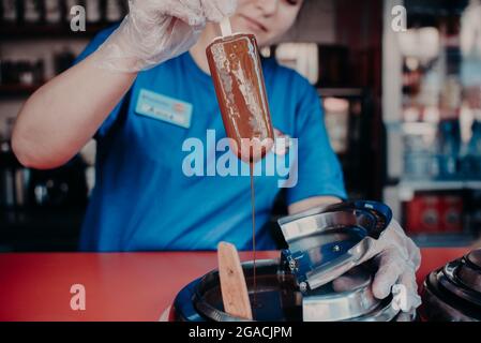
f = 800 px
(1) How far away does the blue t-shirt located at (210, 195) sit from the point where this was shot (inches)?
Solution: 46.7 inches, roughly.
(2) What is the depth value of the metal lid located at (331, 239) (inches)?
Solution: 39.0 inches or so.
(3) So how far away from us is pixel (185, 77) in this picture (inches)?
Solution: Somewhere near 47.5 inches.
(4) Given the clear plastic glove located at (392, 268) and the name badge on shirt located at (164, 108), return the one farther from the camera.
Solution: The name badge on shirt is the more distant one.
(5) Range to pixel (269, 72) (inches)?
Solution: Pixel (269, 72) sits about 50.6 inches away.
